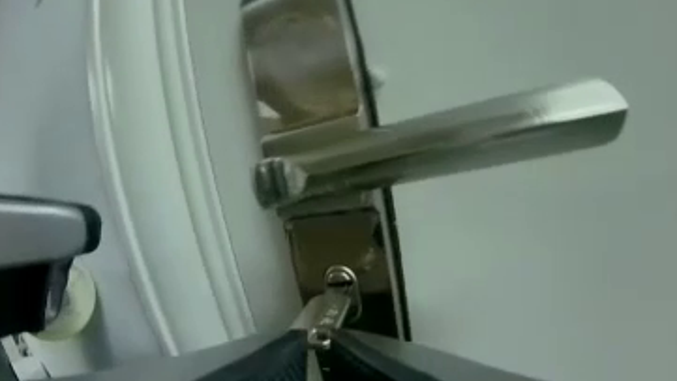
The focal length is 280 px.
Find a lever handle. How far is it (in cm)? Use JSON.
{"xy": [522, 126], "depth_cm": 6.7}
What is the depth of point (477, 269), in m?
0.140
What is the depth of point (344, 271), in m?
0.164
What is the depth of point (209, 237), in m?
0.220
